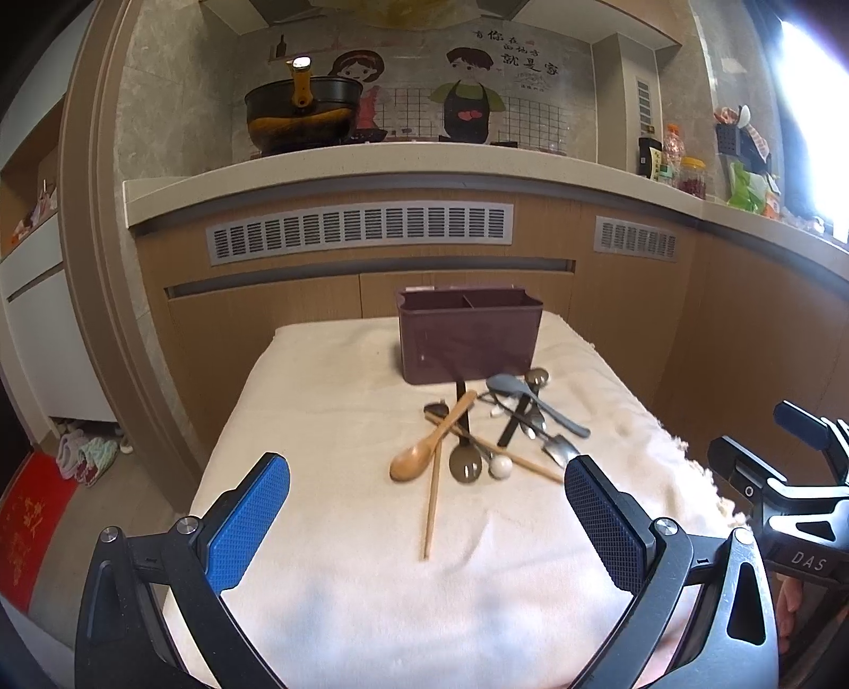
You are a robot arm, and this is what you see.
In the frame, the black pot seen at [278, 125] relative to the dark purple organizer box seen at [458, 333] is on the left.
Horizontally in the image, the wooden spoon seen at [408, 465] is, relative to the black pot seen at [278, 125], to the right.
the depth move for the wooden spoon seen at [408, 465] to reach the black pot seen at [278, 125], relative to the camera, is farther
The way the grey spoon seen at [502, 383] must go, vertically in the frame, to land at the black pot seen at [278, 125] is up.
